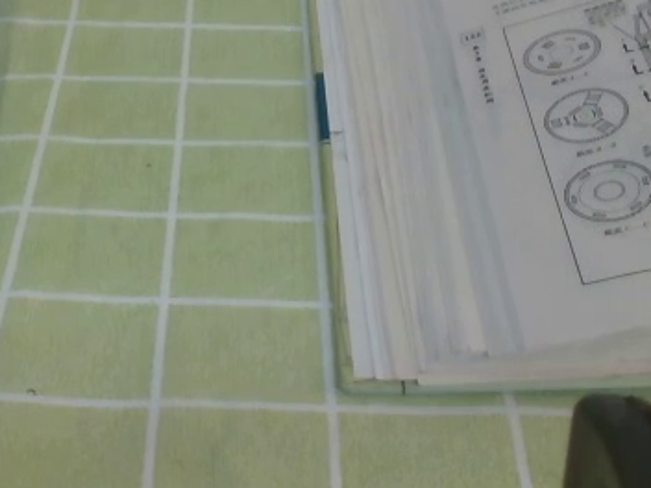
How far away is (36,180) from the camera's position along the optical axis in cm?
40.6

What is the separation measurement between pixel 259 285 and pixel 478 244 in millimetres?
73

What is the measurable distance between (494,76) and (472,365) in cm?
14.2

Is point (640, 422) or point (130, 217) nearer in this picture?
point (640, 422)

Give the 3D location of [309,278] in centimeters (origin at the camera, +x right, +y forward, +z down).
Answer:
(-0.5, 37.3, 1.1)

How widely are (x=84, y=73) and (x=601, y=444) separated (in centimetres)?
39.1

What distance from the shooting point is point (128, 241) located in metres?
0.384

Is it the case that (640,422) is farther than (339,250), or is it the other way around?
(339,250)

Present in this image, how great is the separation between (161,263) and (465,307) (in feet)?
0.332

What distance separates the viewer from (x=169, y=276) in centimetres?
37.1

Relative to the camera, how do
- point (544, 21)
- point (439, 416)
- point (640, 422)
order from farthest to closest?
point (544, 21) > point (439, 416) > point (640, 422)

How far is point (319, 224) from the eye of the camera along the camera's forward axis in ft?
1.294

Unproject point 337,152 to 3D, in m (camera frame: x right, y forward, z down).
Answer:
(0.005, 0.424, -0.035)

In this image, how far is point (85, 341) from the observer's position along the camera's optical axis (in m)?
0.347

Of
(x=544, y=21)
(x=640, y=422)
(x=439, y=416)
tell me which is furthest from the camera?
(x=544, y=21)

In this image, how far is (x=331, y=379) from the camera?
34.0 centimetres

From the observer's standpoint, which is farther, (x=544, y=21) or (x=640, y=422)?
(x=544, y=21)

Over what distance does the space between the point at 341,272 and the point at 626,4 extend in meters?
0.168

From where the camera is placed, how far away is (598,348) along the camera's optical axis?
1.110ft

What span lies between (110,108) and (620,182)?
197 millimetres

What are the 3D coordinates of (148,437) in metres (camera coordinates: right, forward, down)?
(-0.051, 0.321, 0.056)

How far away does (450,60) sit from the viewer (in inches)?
17.93

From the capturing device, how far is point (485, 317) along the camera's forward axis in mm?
352
